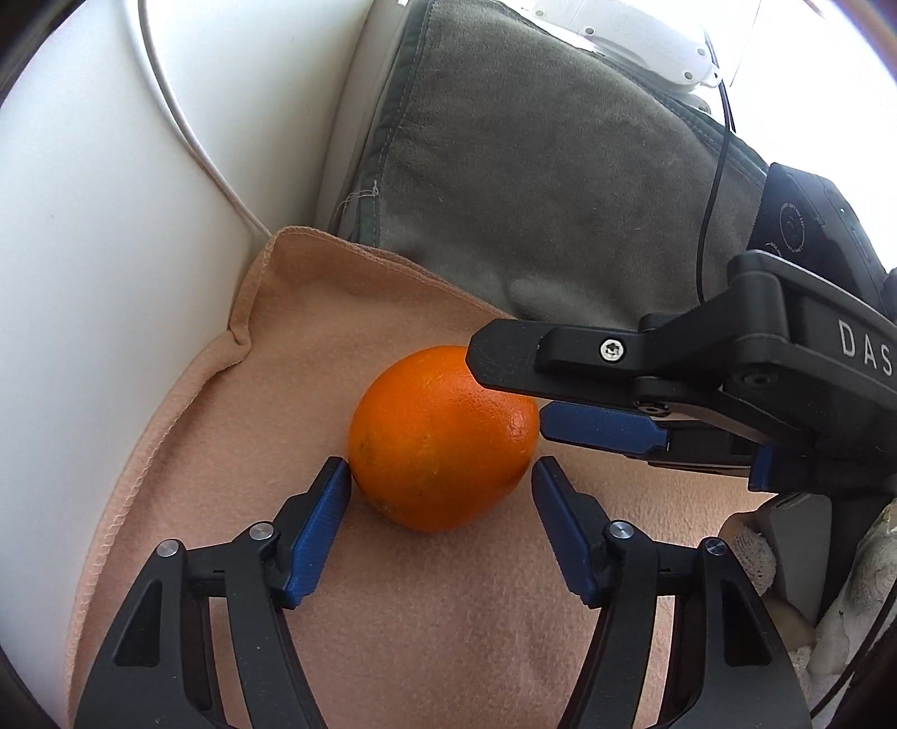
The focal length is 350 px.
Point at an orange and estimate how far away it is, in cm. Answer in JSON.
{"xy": [440, 446], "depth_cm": 9.7}
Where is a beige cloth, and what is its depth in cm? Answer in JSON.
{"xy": [456, 628], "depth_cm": 9.9}
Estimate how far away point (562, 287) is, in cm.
21.4
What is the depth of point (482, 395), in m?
0.105
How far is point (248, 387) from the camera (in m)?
0.134
